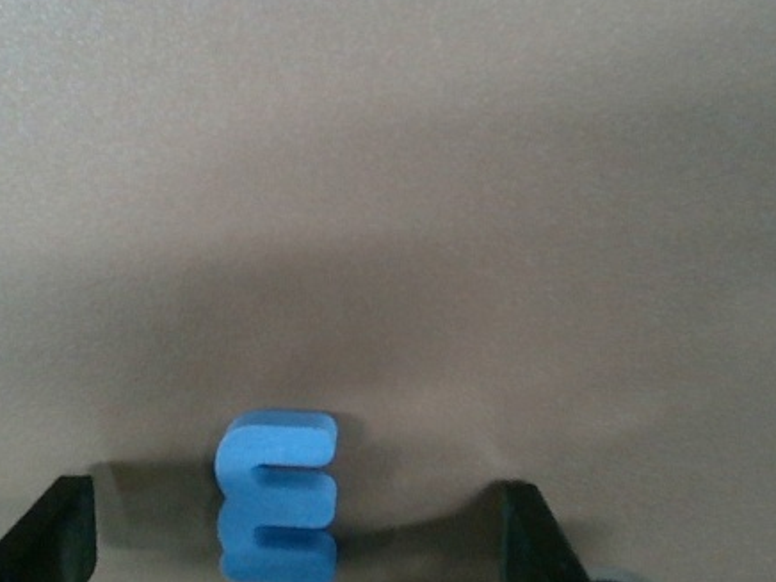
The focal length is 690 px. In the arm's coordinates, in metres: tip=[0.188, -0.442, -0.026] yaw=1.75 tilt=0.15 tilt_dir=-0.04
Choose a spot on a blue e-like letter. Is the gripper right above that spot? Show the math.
Blue e-like letter: pixel (278, 509)
Where the gripper would land: (298, 515)
Gap right in the image ≈ -0.001 m
Gap up in the image ≈ 0.016 m
Image right, in the arm's axes = (cos(yaw), sin(yaw)) = (cos(1.75), sin(1.75)) = (-0.178, 0.984)
Image up, in the arm's axes = (-sin(yaw), cos(yaw)) = (-0.984, -0.178)
Move = gap right × image right + gap up × image up = -0.001 × (-0.178, 0.984) + 0.016 × (-0.984, -0.178) = (-0.016, -0.004) m
Target = tip + move = (0.188, -0.442) + (-0.016, -0.004) = (0.172, -0.446) m
Distance to move = √((-0.016)² + (-0.004)²) = 0.016 m
Lined up (within 0.02 m)? 0.016 < 0.02, so yes
